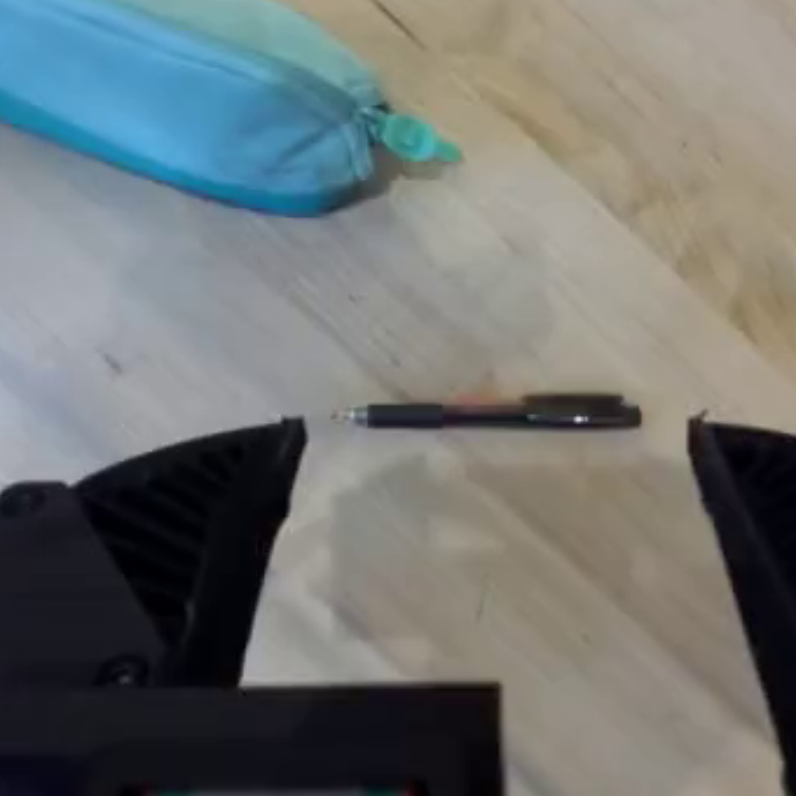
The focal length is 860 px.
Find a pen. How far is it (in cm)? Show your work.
Location: (544, 410)
Edge pixels: (342, 412), (640, 412)
Size in pixels = 640 − 342 = 298 px
True size ≈ 13.8 cm
Distance = focal length × true size ÷ size in pixels = 860 × 13.8 ÷ 298 = 39.8 cm
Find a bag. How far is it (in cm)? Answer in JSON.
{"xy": [134, 59], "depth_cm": 32.1}
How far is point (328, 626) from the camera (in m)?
0.393
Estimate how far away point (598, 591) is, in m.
0.402
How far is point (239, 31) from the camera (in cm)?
33.1
